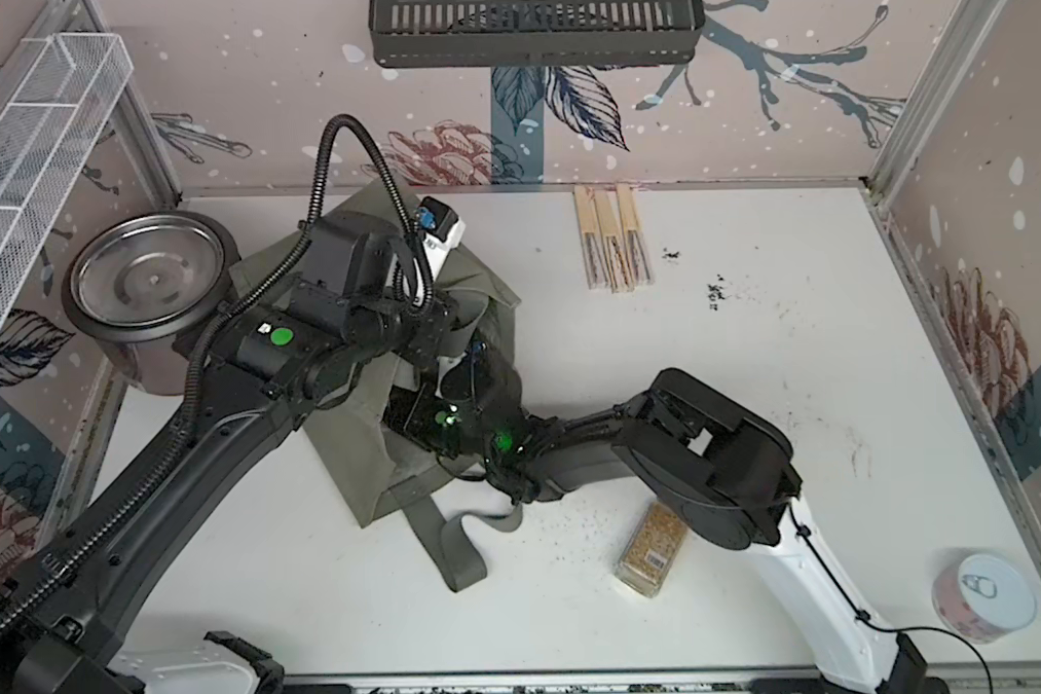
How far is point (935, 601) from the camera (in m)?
0.82
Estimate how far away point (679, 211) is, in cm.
121.6
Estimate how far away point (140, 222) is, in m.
0.96
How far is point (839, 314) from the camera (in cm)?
107.8
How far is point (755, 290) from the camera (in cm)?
110.3
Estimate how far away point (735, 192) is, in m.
1.26
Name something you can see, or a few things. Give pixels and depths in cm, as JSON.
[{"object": "white round tin can", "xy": [976, 597], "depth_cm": 77.4}, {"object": "white wire mesh basket", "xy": [27, 153], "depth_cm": 84.5}]
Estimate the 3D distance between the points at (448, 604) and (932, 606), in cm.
53.3
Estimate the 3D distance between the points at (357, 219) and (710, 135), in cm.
78.2
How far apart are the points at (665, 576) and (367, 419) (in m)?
0.37
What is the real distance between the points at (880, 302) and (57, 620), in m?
1.06
